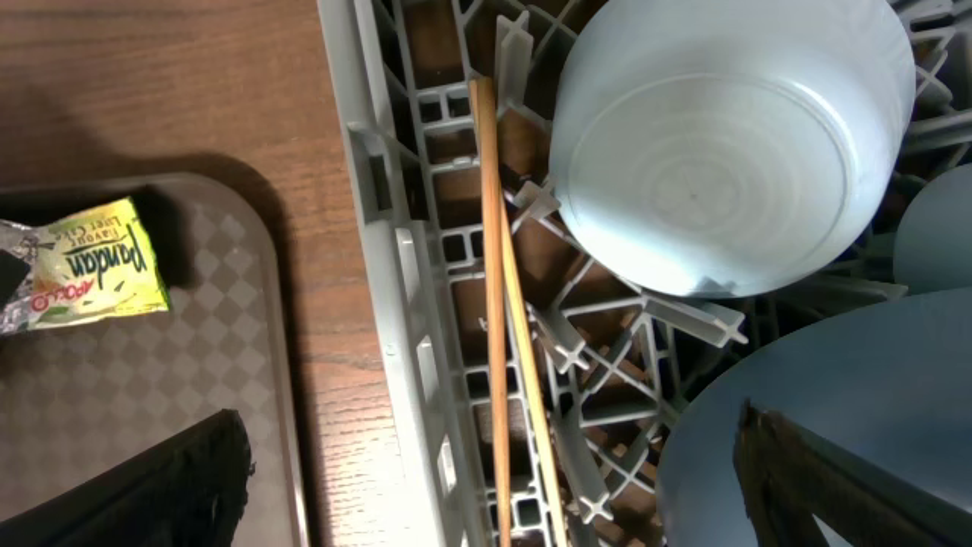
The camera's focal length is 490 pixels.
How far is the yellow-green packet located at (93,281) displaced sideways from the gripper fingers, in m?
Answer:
0.196 meters left
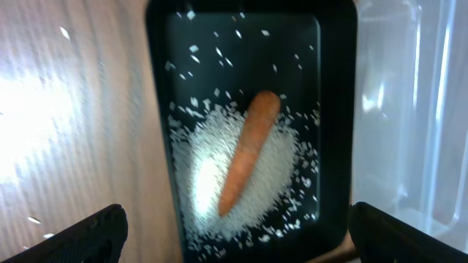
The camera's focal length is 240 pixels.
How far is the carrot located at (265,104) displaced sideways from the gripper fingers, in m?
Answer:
0.028 meters right
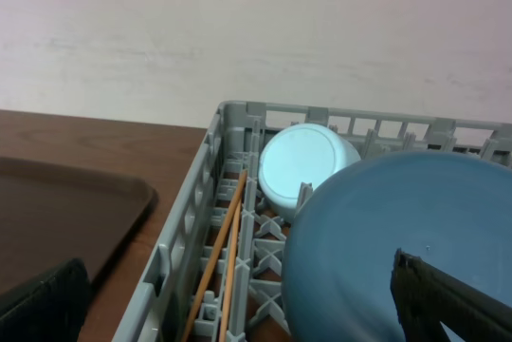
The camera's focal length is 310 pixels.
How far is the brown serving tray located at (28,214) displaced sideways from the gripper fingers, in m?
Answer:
0.250 meters left
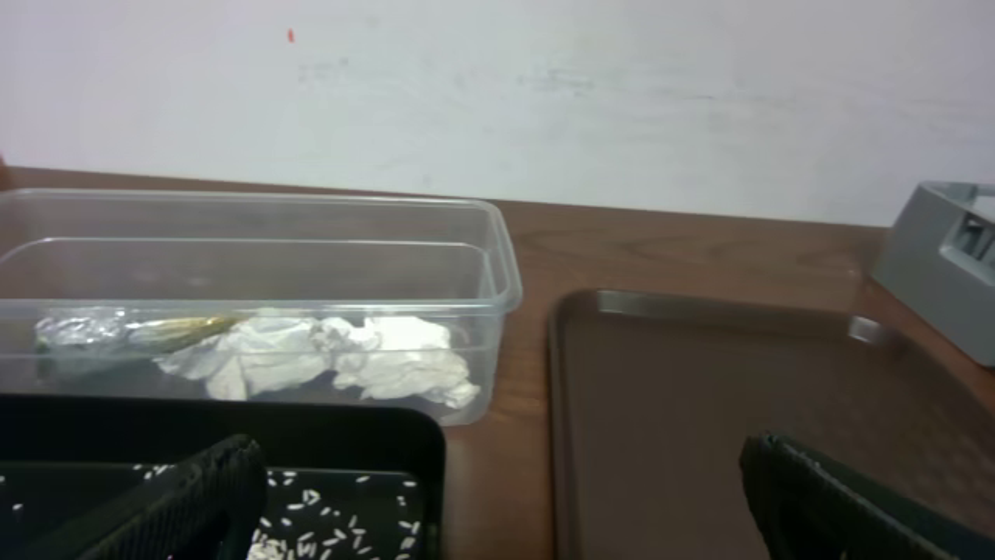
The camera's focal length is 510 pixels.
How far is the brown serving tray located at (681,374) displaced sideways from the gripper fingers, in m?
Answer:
0.134 meters right
